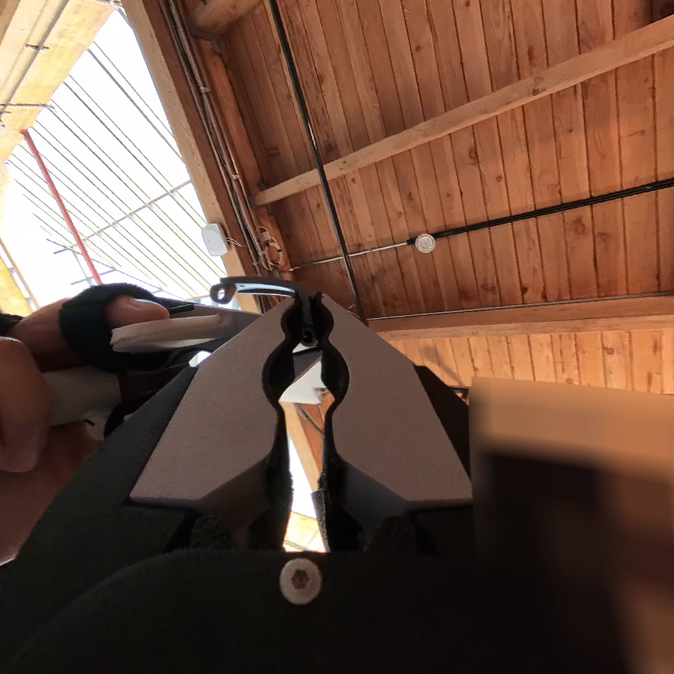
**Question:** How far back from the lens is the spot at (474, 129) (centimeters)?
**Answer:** about 216.6 cm

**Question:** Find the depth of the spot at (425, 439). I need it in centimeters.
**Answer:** about 7.7 cm

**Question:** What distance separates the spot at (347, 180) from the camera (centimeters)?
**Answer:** about 269.2 cm

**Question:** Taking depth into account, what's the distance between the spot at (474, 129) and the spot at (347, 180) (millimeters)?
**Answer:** about 901 mm

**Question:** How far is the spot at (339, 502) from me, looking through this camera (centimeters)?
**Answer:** about 7.6 cm

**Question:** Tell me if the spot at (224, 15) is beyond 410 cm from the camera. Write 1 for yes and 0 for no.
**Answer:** 0

